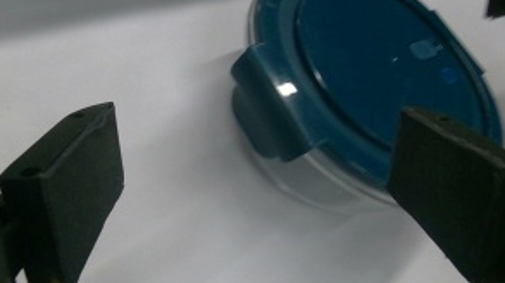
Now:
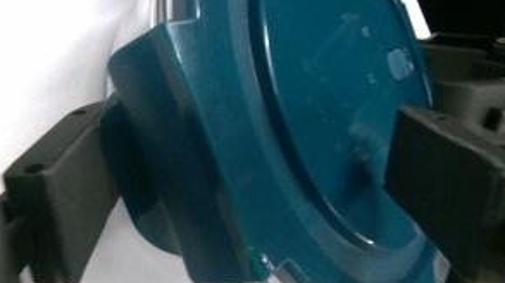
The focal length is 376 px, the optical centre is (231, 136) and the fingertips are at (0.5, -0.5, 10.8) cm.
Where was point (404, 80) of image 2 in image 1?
[431, 58]
